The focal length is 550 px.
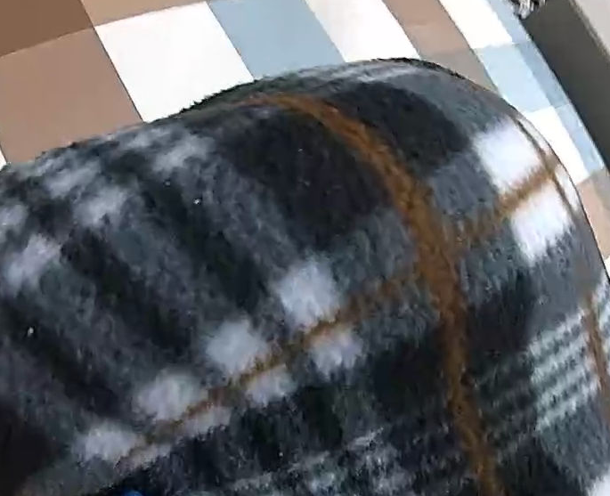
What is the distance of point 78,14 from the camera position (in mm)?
243

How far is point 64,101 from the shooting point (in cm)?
22.6

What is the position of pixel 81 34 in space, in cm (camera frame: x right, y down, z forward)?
(-10.9, -10.9, 24.0)

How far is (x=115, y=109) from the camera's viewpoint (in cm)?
23.6

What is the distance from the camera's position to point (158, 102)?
0.25m

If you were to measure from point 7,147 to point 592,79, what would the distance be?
1.481ft

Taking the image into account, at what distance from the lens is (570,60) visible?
436 mm

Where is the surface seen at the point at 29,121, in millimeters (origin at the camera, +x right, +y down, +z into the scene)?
(-120, -60, 216)

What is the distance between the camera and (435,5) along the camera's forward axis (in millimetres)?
378

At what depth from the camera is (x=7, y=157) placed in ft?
0.68

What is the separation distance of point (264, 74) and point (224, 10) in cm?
4.7

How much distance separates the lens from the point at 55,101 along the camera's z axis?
22.4cm

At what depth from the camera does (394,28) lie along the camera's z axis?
343mm

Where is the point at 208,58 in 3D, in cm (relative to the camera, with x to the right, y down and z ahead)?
(-4.9, -9.9, 26.8)

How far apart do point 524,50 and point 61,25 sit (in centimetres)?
35.8
